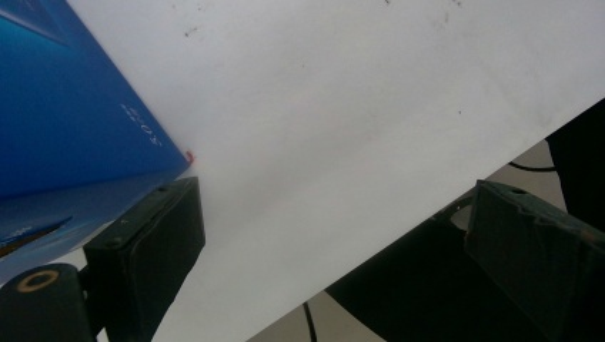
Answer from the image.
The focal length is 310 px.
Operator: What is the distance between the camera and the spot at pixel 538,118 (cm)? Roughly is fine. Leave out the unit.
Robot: 23
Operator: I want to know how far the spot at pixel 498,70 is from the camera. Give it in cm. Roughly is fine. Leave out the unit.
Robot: 23
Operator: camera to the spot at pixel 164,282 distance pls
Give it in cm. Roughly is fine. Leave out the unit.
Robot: 7
